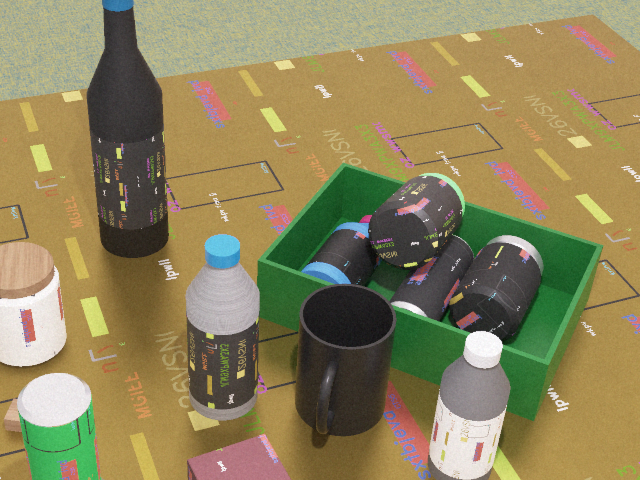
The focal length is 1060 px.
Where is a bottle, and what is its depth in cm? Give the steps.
Location: (127, 141)
Endpoints: (90, 131), (163, 124)
Span in the image = sqrt((163 - 90)^2 + (131 - 124)^2) = 73 px
Real span ≈ 7.4 cm
Distance = focal length * real span / span in the image = 1060 * 7.4 / 73 = 107.5 cm
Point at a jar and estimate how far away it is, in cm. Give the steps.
Location: (416, 221)
Endpoints: (392, 195), (442, 245)
Span in the image = sqrt((442 - 392)^2 + (245 - 195)^2) = 71 px
Real span ≈ 7.0 cm
Distance = focal length * real span / span in the image = 1060 * 7.0 / 71 = 104.5 cm
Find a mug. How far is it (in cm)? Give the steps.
Location: (340, 366)
Endpoints: (341, 435), (349, 284)
Span in the image = sqrt((349 - 341)^2 + (435 - 284)^2) = 151 px
Real span ≈ 14.0 cm
Distance = focal length * real span / span in the image = 1060 * 14.0 / 151 = 98.3 cm
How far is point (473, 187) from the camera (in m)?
1.30
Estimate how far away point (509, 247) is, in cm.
109.0
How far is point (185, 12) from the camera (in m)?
3.63
